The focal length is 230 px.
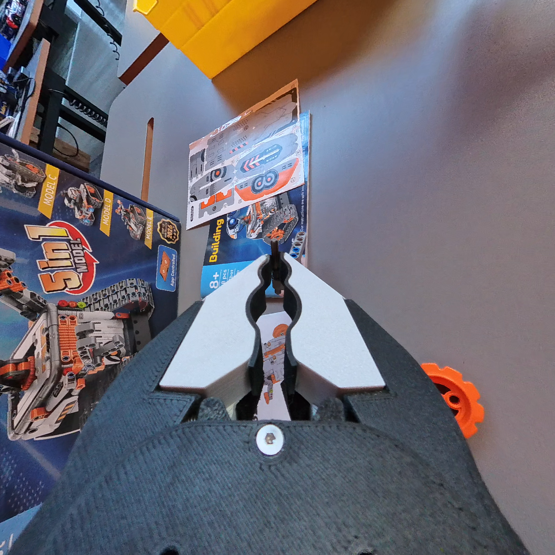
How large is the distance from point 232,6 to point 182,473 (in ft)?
1.304

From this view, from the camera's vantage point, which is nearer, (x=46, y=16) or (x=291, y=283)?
(x=291, y=283)

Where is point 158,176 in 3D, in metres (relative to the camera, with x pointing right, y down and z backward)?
(-0.186, -0.158, -0.363)

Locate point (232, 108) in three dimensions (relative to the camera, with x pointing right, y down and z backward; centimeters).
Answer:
(-5.8, -21.7, -30.0)

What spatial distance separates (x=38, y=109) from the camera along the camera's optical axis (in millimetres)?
1422

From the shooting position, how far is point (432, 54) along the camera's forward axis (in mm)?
183

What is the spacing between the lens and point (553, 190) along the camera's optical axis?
134mm

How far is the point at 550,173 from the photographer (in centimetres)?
13.5

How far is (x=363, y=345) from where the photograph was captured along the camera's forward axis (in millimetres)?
76

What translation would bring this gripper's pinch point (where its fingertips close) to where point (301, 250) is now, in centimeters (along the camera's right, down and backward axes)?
(2.2, -0.9, -5.3)

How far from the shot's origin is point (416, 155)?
17.5 centimetres

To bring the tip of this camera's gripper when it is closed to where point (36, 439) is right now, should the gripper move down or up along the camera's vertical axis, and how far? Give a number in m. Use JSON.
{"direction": "down", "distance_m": 0.126}

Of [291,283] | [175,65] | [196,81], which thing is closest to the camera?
[291,283]

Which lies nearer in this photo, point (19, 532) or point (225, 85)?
point (19, 532)

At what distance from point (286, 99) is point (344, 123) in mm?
83

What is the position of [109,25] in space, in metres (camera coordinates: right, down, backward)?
(-1.464, -2.192, -2.028)

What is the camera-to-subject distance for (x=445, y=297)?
150 millimetres

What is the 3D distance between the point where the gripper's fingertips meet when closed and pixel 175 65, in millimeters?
463

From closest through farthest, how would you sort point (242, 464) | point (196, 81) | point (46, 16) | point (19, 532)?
point (242, 464)
point (19, 532)
point (196, 81)
point (46, 16)

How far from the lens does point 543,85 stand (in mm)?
145

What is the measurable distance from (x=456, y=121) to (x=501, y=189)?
0.199 feet

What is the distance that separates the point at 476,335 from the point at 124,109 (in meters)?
0.676

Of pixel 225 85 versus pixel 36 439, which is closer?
pixel 36 439

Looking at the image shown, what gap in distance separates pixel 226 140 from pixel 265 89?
0.072 metres

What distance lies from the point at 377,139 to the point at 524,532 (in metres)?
0.256

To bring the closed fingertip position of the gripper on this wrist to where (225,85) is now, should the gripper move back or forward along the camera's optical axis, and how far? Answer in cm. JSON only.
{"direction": "forward", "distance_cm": 16.3}

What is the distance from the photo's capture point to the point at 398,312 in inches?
6.37
